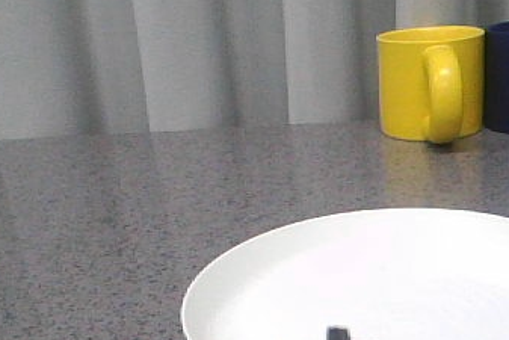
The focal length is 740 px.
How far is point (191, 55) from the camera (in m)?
0.690
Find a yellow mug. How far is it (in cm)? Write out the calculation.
Position in the image: (431, 73)
Opposite edges: (379, 84), (481, 84)
Apparent span = 481 - 379 = 102 px
Actual span: about 8.2 cm
Depth = focal length * actual span / apparent span = 740 * 8.2 / 102 = 59.5 cm
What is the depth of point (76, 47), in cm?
71.0
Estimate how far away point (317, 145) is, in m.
0.620
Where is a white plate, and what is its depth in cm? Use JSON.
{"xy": [491, 315], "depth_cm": 32.4}
